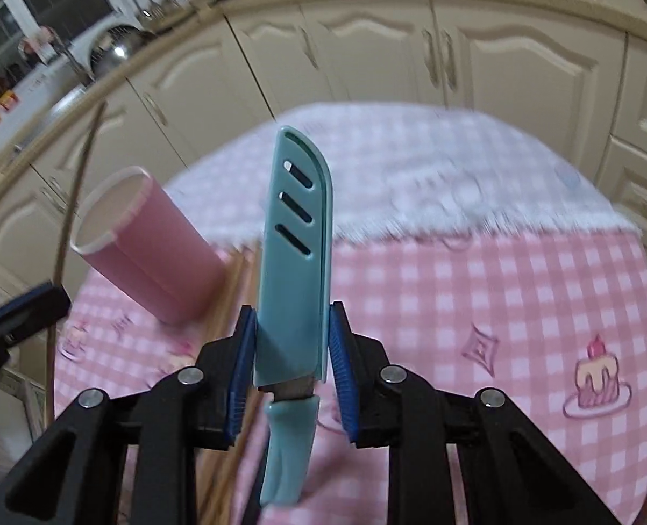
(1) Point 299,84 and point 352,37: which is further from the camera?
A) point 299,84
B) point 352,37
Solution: A
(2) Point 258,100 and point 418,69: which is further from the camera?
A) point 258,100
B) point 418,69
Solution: A
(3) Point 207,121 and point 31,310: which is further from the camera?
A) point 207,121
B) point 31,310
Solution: A
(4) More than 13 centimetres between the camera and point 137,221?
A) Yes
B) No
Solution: A
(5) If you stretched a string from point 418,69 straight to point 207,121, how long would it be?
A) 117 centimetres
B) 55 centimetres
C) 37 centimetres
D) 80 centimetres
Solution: D
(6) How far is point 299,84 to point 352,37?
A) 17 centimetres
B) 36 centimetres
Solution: B
